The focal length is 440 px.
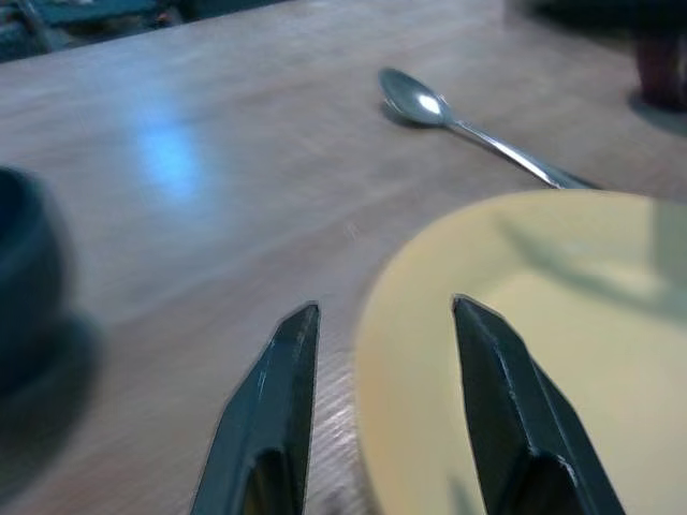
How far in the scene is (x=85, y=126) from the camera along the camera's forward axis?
1.022 ft

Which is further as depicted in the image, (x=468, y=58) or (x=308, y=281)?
(x=468, y=58)

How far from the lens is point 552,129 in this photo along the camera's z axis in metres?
0.279

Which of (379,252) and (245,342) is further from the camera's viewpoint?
(379,252)

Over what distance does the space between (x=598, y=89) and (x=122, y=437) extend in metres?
0.358

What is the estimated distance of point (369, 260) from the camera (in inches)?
7.72

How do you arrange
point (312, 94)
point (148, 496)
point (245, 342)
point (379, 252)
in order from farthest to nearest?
point (312, 94)
point (379, 252)
point (245, 342)
point (148, 496)

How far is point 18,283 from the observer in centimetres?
13.4

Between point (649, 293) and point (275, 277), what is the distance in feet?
0.503

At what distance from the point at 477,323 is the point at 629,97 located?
0.300 metres

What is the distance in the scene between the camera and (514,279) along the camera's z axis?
0.182m

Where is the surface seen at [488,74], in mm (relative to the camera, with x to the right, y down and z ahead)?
(108, -143, 343)

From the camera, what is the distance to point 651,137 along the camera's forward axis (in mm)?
268

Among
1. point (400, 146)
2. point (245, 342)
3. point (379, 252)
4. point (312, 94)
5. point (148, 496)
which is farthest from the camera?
point (312, 94)

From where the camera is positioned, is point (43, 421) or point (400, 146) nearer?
point (43, 421)

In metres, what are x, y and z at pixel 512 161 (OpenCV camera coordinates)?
(0.093, -0.055, 0.253)

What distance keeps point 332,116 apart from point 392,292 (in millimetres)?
171

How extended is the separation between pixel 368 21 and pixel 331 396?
42.1 cm

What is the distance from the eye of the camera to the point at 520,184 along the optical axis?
0.773 feet

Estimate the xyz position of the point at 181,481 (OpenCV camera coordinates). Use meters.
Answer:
(-0.054, 0.071, 0.136)

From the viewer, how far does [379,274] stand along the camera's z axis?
19.0cm

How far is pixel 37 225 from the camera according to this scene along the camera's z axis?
0.141m

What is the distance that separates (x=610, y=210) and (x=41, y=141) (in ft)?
1.157
